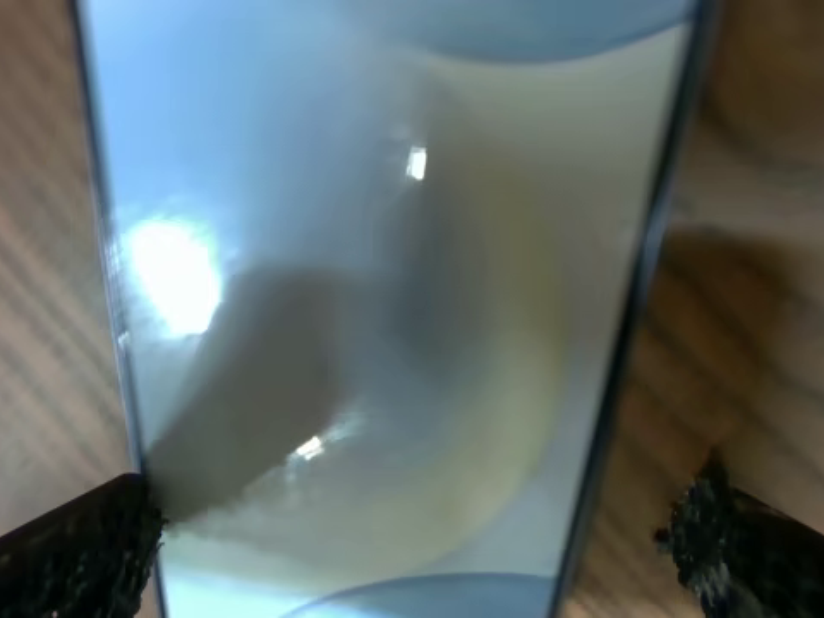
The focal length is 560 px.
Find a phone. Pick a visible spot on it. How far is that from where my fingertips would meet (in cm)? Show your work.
Where the fingertips would meet: pixel (423, 507), depth ≈ 9.5 cm
Phone: pixel (383, 162), depth ≈ 7.8 cm
Forward = object depth − fingertip depth = 7.8 − 9.5 = -1.7 cm
Right of the fingertips ≈ -0.5 cm
Down from the fingertips ≈ -5.4 cm
Straight-line distance = √(forward² + right² + down²) = √((-1.7)² + (-0.5)² + (-5.4)²) = 5.7 cm
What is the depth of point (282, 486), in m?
0.096
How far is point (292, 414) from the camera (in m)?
0.092
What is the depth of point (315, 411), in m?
0.091
